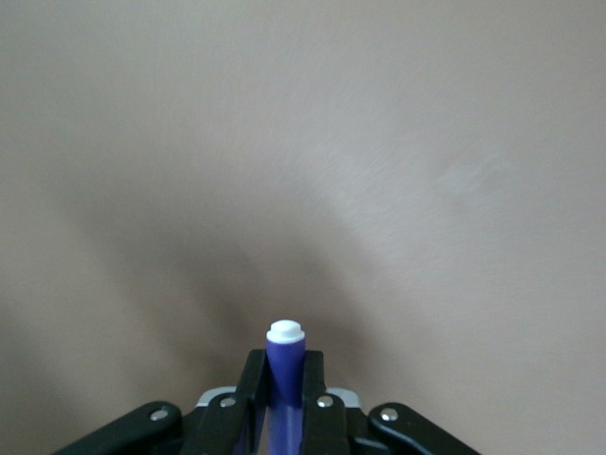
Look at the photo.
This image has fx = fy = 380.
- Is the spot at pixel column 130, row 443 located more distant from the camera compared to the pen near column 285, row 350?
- no
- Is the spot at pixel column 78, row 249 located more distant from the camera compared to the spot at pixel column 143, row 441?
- yes
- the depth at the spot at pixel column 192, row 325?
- 194 mm
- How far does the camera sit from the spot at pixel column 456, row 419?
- 186 mm
